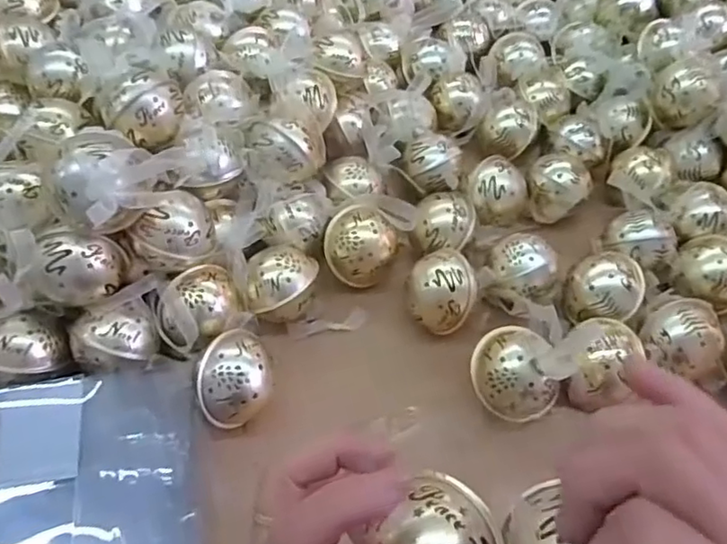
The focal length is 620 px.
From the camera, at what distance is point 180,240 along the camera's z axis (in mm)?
389

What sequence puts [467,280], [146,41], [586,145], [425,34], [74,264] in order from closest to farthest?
[74,264]
[467,280]
[146,41]
[586,145]
[425,34]

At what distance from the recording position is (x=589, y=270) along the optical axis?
45.0 cm

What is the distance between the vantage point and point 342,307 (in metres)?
0.465

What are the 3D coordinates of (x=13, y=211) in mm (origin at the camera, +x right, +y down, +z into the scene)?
(-222, -39, 388)

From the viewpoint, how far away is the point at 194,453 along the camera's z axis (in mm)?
390

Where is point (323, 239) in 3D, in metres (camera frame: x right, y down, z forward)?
(-0.031, -0.025, 0.464)

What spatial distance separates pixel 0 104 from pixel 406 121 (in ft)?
1.128

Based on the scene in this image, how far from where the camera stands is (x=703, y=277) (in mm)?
458

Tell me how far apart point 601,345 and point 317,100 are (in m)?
0.277

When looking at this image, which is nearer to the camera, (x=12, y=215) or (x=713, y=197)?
(x=12, y=215)

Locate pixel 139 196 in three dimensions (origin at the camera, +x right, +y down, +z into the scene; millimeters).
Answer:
(-136, -47, 373)

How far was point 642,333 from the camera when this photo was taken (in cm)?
42.9

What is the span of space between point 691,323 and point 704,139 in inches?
7.77

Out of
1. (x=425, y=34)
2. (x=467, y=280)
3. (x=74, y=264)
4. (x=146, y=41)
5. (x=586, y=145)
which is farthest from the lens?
(x=425, y=34)

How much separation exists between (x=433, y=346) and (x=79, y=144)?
272mm

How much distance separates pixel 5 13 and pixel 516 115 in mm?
461

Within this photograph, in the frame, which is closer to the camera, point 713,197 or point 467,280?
point 467,280

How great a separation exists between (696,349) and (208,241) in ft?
1.089

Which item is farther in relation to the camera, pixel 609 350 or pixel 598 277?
pixel 598 277

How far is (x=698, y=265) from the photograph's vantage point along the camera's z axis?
46.1 cm

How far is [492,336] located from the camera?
0.413 meters

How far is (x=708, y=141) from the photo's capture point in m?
0.523
